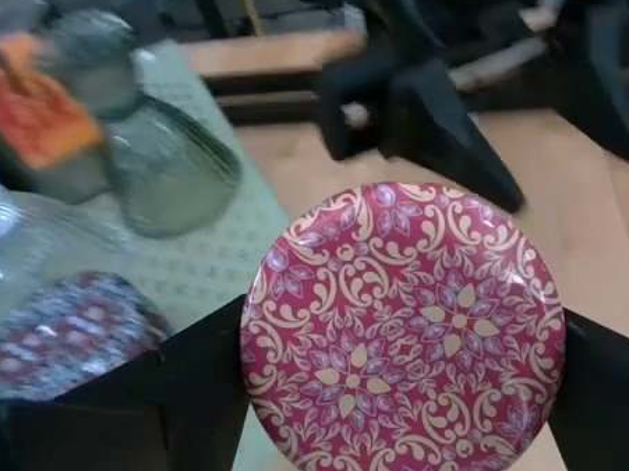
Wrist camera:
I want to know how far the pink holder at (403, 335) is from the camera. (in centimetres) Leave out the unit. 8.3
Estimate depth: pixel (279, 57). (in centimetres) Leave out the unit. 55.9
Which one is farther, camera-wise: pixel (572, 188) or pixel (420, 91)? pixel (572, 188)
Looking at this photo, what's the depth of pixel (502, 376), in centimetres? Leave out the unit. 8.1
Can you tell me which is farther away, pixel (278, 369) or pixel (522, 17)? pixel (522, 17)
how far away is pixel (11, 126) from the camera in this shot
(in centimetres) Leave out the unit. 21.3
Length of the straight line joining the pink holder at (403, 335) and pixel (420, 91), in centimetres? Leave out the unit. 14.9
